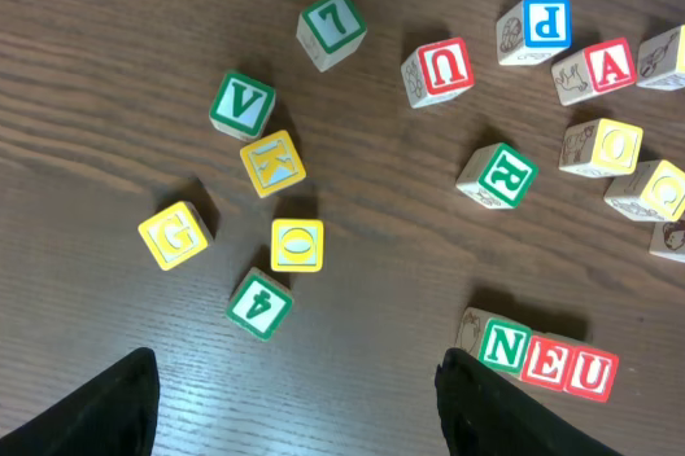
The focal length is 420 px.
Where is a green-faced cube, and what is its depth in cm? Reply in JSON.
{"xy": [497, 176], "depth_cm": 25.2}
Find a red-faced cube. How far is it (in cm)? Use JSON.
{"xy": [593, 371], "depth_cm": 25.9}
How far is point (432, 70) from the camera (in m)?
0.248
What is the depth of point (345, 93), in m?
0.274
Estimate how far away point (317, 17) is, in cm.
24.2
